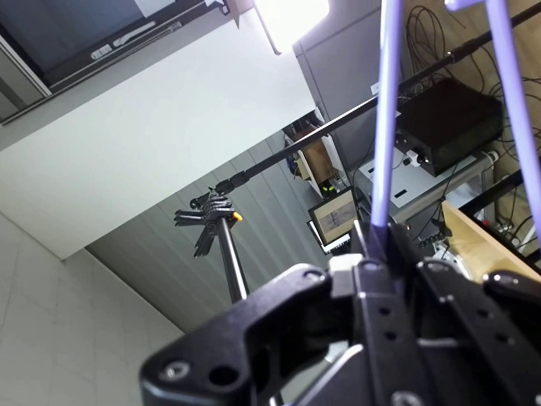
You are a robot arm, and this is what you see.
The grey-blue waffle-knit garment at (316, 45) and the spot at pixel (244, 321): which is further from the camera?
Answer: grey-blue waffle-knit garment not found
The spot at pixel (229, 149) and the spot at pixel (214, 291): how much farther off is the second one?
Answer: 1.3 meters
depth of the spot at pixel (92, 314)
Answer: 2.9 meters
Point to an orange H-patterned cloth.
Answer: no orange H-patterned cloth in this image
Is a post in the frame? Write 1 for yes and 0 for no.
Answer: 1
